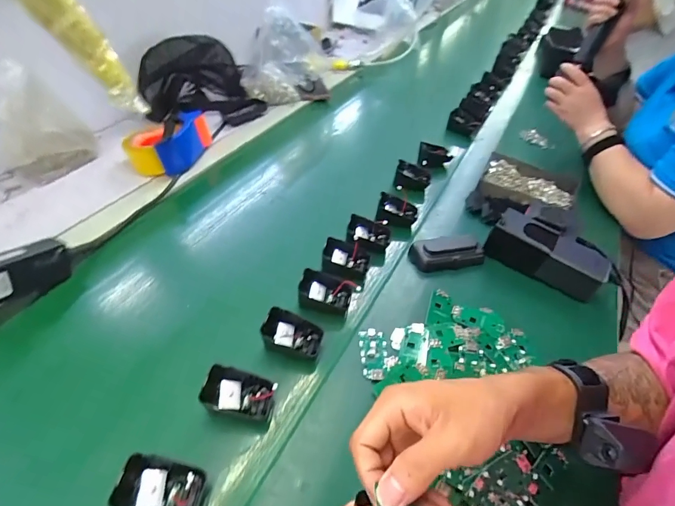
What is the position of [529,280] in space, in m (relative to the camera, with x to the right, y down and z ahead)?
(0.282, 0.040, 0.557)

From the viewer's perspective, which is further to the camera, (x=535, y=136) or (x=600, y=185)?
(x=535, y=136)

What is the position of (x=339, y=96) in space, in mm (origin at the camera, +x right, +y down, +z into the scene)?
(5, -487, 1181)

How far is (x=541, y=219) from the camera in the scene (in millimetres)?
571

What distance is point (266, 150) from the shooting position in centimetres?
93.9

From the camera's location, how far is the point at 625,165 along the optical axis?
67.2 cm

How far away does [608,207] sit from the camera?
2.246 feet

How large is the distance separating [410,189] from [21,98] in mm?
669

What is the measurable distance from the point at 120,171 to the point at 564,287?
2.472 feet

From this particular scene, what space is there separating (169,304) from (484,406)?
2.349 ft

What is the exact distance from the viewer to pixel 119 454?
0.63 m

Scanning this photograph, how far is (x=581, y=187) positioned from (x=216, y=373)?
2.230 ft

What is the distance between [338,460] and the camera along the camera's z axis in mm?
371

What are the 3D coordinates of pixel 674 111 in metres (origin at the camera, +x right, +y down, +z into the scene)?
(0.593, -0.248, 0.668)

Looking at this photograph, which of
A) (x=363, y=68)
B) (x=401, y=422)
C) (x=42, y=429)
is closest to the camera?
(x=401, y=422)

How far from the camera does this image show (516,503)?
33.6 centimetres

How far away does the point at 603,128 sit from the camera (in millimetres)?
700

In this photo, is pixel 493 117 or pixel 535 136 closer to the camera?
pixel 535 136

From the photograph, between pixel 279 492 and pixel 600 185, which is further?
pixel 600 185

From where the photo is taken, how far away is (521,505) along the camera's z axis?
337 mm

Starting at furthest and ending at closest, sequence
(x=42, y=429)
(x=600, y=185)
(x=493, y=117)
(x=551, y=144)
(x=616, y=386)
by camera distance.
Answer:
(x=493, y=117)
(x=551, y=144)
(x=600, y=185)
(x=42, y=429)
(x=616, y=386)

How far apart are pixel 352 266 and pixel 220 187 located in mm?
411

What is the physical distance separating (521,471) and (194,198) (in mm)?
670
